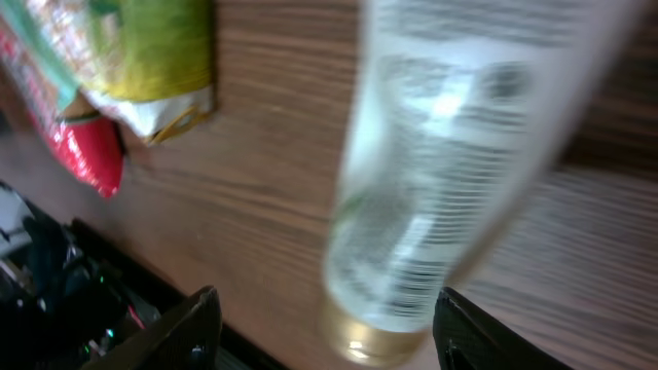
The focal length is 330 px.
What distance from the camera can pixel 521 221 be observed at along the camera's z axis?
0.377ft

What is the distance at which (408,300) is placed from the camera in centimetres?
10.3

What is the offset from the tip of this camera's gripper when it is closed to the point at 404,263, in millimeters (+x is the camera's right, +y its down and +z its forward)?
(23, -12, 1)

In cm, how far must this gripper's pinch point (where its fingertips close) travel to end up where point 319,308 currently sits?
13.3

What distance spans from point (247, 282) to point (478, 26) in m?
0.242

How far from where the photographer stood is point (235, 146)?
187mm

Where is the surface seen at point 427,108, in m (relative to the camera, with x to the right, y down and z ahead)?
(0.023, -0.017, 0.075)

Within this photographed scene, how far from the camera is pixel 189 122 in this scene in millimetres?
170

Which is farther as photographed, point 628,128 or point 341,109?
point 341,109

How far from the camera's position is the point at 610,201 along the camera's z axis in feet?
0.319

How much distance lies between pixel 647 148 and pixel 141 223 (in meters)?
0.371

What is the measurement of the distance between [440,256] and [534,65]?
0.172ft

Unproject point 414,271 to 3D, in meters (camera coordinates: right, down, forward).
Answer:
(0.026, 0.026, 0.096)

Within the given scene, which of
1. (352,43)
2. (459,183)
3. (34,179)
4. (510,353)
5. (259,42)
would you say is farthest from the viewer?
(34,179)

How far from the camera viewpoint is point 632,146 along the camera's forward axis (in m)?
0.088

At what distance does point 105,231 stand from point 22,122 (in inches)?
6.43

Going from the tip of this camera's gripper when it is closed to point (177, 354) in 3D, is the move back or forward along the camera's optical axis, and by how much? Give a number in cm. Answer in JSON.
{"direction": "back", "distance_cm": 2.4}

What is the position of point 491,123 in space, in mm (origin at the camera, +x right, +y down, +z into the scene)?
(35, -13, 71)

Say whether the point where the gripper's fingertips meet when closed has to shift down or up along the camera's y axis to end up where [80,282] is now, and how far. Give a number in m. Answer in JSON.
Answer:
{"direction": "down", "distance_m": 0.081}

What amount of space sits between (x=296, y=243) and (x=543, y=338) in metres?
0.126

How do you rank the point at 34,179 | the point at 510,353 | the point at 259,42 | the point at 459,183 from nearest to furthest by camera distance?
the point at 510,353 < the point at 459,183 < the point at 259,42 < the point at 34,179

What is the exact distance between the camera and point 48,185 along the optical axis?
48.4 centimetres

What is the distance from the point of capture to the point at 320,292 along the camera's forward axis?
208mm

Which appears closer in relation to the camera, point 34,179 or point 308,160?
point 308,160

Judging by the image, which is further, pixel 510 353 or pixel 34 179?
pixel 34 179

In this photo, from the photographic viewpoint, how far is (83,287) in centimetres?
38.4

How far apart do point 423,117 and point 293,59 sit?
3.11 inches
